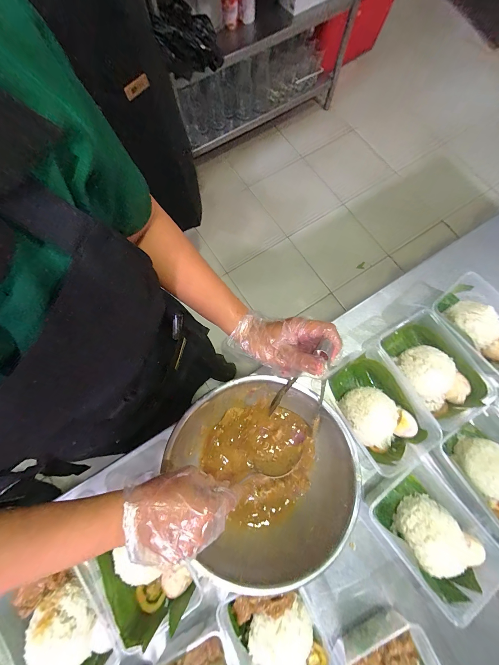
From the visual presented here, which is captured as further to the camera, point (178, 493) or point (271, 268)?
point (271, 268)

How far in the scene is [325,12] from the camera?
136.3 cm

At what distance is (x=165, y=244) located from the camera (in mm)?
329

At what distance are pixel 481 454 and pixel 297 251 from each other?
143.8 cm

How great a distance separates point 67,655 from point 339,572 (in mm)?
372

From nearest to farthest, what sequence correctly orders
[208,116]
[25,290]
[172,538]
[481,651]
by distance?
[25,290]
[172,538]
[481,651]
[208,116]

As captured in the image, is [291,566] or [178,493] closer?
[178,493]

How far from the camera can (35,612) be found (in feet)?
1.150

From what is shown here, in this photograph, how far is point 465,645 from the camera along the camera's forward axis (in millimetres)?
377

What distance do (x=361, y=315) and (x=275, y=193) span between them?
1.468 m

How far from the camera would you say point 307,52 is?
1.513 metres

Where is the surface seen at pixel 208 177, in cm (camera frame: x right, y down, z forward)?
(-27.3, -102.8, 177.0)

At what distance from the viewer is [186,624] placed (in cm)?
38.5

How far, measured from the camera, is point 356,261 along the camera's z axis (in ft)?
5.094

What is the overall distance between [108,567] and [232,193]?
185.2 cm

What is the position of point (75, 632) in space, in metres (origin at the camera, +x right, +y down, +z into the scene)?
(-0.223, 0.385, 0.342)

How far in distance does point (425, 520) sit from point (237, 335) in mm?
372

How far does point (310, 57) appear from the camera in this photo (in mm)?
1526

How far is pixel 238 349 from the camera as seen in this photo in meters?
0.343

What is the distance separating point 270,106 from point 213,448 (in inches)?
79.08

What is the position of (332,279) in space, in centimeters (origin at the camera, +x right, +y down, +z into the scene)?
(50.3, -32.4, 162.6)

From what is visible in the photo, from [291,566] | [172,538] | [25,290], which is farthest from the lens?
[291,566]

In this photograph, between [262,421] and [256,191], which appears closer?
[262,421]
